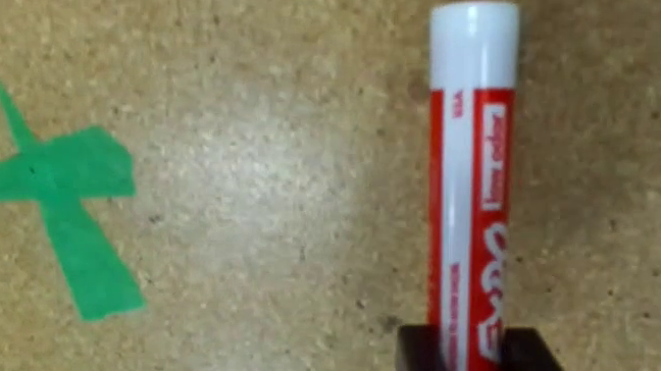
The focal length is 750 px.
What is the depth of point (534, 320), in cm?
20.7
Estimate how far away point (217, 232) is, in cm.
20.7
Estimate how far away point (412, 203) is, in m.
0.191
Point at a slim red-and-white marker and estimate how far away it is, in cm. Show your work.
Pixel: (472, 214)
Edge pixels: (428, 229), (506, 229)
Size in the image = 506 − 428 = 78 px
Physical size ≈ 1.6 cm
Distance from the camera = focal length × physical size / size in the image = 750 × 1.6 / 78 = 15.4 cm
